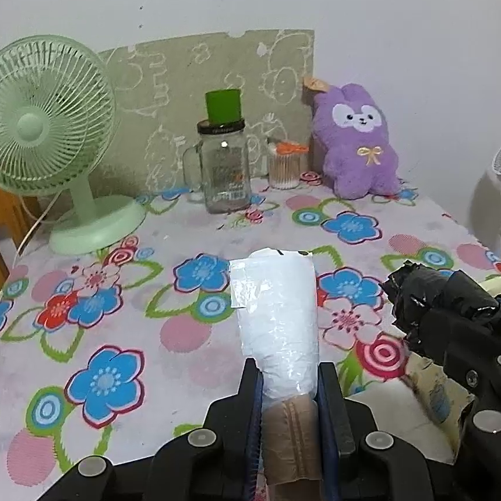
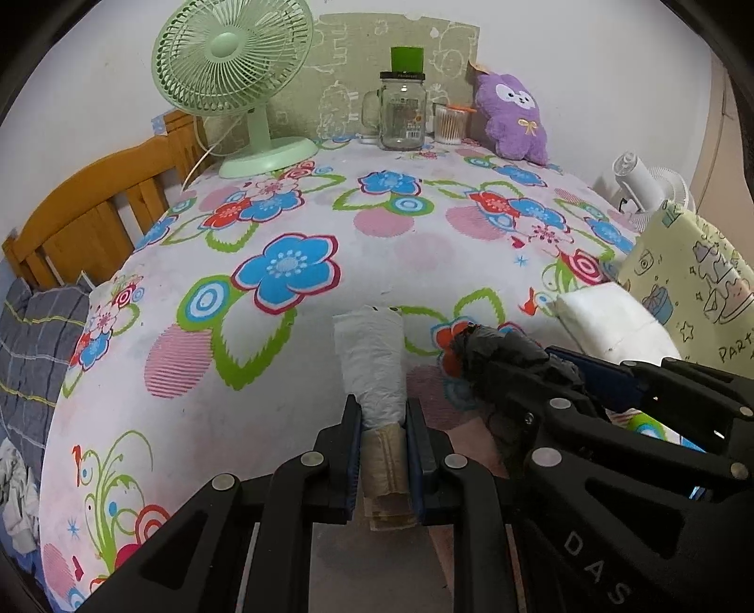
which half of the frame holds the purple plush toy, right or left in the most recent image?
right
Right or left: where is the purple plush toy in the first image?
right
